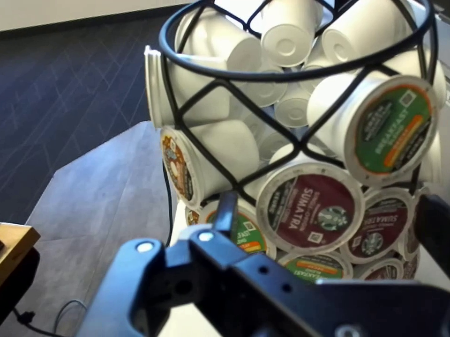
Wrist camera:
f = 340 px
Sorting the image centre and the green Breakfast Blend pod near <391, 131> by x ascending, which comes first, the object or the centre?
the centre
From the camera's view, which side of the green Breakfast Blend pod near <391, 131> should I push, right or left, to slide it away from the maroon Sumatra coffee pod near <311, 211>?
left
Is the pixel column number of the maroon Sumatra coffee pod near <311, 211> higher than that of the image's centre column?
yes
